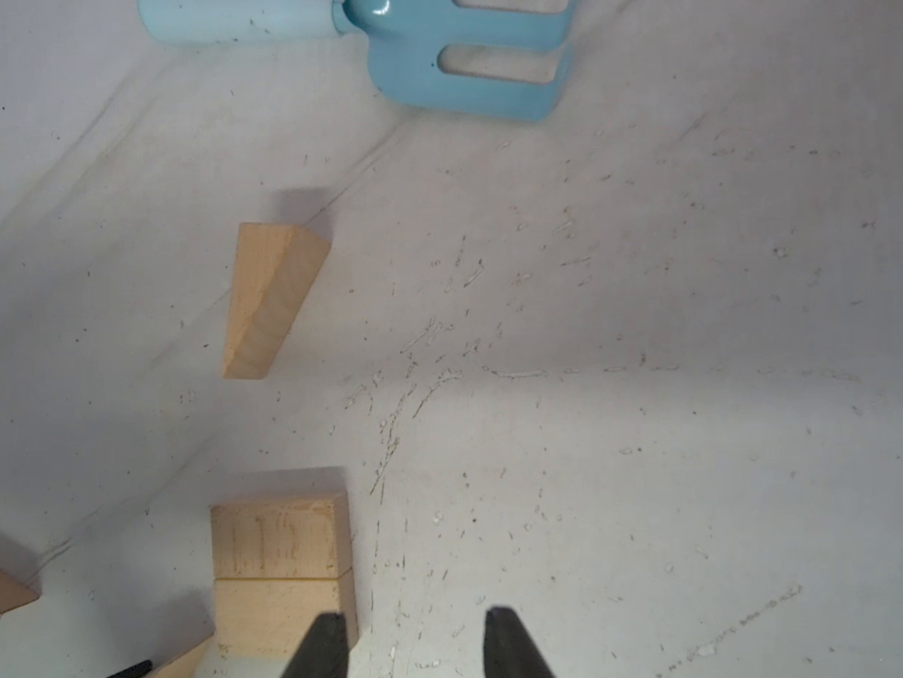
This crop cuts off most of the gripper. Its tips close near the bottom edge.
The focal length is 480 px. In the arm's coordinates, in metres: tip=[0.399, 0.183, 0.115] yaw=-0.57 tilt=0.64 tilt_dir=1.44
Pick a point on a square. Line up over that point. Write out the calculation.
Square: at (280, 567)
Where the gripper would land: (493, 530)
Gap right in the picture ≈ -0.087 m
Gap up in the picture ≈ -0.018 m
Picture right, in the arm's axes = (cos(yaw), sin(yaw)) = (cos(-0.57), sin(-0.57)) = (0.842, -0.540)
Picture up, in the arm's axes = (-sin(yaw), cos(yaw)) = (0.540, 0.842)
Move = gap right × picture right + gap up × picture up = -0.087 × (0.842, -0.540) + (-0.018) × (0.540, 0.842) = (-0.083, 0.032) m
Target = tip + move = (0.399, 0.183) + (-0.083, 0.032) = (0.316, 0.215) m
Distance to move = √((-0.083)² + 0.032²) = 0.089 m
Lined up before moving (within 0.02 m)? 0.089 ≥ 0.02, so no
